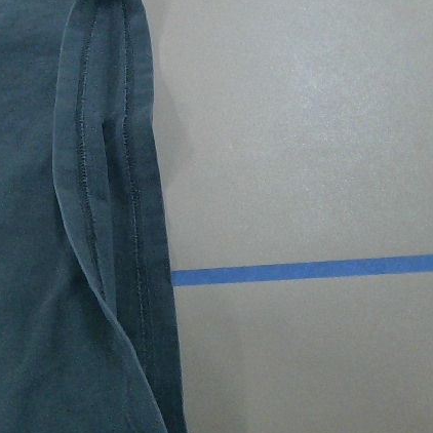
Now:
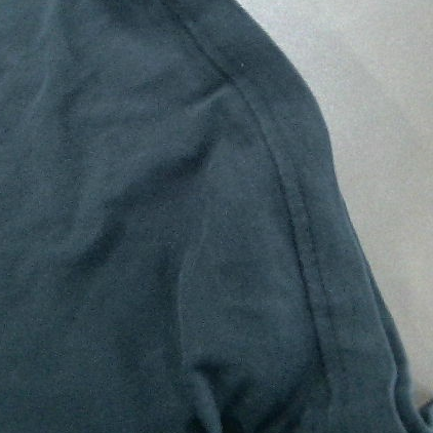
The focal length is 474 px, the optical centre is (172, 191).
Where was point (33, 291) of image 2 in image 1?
out of view
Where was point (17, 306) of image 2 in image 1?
out of view
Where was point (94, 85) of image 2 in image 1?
[59, 372]
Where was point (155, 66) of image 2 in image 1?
[104, 380]
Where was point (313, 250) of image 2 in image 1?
out of view
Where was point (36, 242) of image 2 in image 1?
out of view
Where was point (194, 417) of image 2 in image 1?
out of view
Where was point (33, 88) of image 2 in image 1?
[18, 352]
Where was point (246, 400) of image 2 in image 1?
out of view
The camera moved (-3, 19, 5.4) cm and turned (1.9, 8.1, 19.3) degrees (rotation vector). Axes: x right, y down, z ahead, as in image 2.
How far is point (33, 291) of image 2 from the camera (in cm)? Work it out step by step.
Same point in image 1: out of view, so can't triangulate
Estimated depth: about 18.5 cm
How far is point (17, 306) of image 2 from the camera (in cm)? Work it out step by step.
Same point in image 1: out of view, so can't triangulate
Estimated depth: about 18.3 cm
